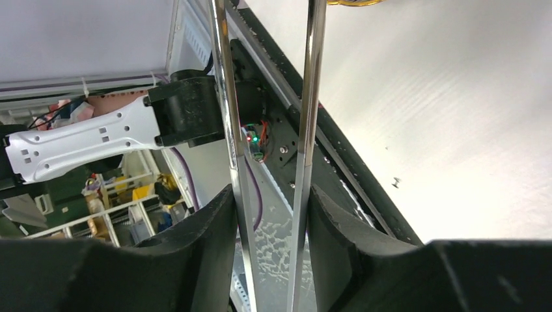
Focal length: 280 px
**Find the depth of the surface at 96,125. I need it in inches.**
12.7in

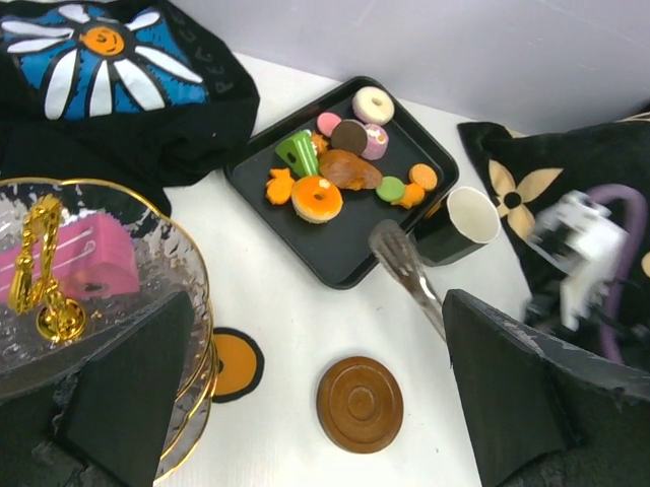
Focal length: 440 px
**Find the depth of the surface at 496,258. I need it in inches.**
27.7in

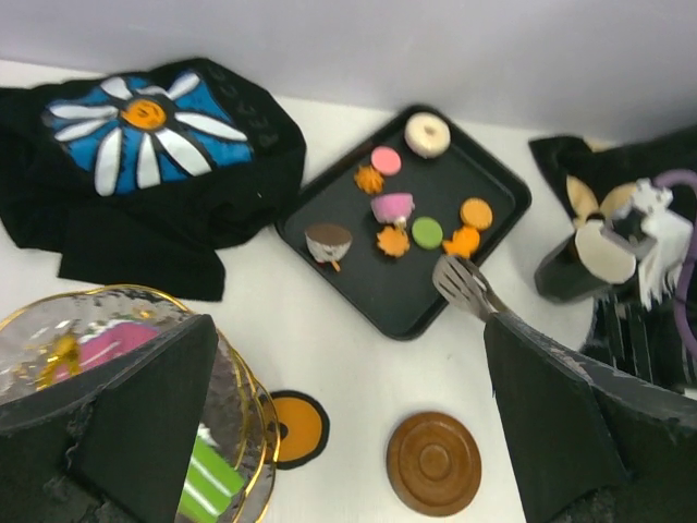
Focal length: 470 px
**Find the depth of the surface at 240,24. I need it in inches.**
23.2in

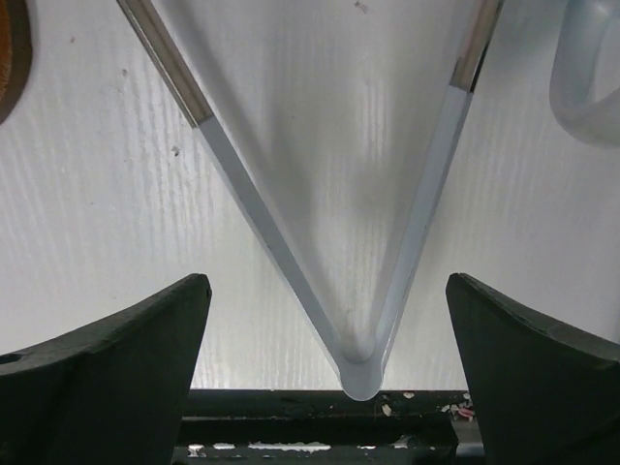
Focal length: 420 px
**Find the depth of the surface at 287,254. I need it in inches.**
7.7in

